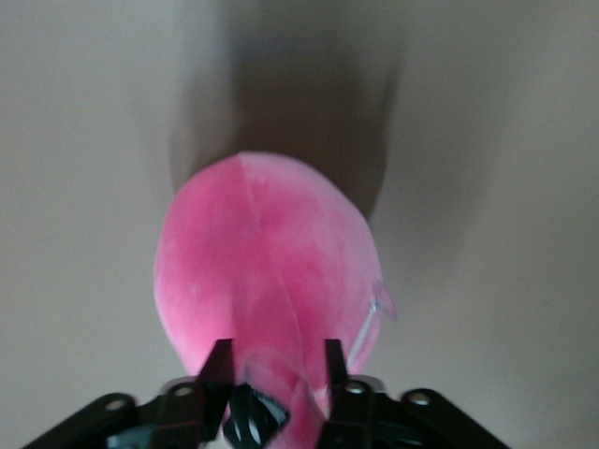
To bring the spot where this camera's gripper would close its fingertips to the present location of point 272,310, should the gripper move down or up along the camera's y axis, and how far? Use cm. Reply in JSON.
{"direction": "up", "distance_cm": 2.1}

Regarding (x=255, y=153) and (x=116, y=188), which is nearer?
(x=255, y=153)

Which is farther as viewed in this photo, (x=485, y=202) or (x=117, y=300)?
(x=117, y=300)

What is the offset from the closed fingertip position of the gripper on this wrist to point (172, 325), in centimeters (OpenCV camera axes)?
(-5.6, -0.9, 2.3)

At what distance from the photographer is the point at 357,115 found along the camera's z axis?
0.749 ft

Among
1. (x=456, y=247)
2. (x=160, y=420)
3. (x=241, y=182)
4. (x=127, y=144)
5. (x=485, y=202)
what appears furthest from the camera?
(x=456, y=247)

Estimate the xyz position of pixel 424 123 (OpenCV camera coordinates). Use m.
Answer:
(0.081, -0.068, 0.239)

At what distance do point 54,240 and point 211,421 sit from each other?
224 mm

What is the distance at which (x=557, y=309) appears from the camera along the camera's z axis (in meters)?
0.369

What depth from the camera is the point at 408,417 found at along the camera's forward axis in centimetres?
10.4

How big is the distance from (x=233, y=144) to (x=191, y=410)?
6.53 inches

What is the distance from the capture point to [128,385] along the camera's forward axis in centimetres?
38.9

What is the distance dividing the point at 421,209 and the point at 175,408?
9.05 inches

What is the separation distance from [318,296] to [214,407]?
0.077m

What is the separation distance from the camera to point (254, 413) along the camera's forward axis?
0.132 m

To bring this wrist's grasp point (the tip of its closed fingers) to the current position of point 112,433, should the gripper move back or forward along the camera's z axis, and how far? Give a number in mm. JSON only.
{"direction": "back", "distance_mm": 64}

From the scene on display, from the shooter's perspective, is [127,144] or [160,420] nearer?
[160,420]

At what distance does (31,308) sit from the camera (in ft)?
1.022

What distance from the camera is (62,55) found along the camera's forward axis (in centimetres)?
19.7

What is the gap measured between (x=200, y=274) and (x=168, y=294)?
0.022 meters

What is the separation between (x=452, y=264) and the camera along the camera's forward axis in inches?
12.69

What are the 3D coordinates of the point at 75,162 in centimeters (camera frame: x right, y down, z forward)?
(-14.8, -4.2, 23.4)

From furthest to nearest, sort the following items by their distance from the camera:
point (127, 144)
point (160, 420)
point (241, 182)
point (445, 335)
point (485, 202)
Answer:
point (445, 335)
point (485, 202)
point (127, 144)
point (241, 182)
point (160, 420)

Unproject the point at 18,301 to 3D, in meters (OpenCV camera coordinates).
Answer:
(-0.242, 0.065, 0.306)

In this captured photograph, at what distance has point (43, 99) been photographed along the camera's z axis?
0.687 feet

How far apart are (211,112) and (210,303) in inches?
4.59

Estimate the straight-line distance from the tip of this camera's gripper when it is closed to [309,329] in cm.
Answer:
2.0
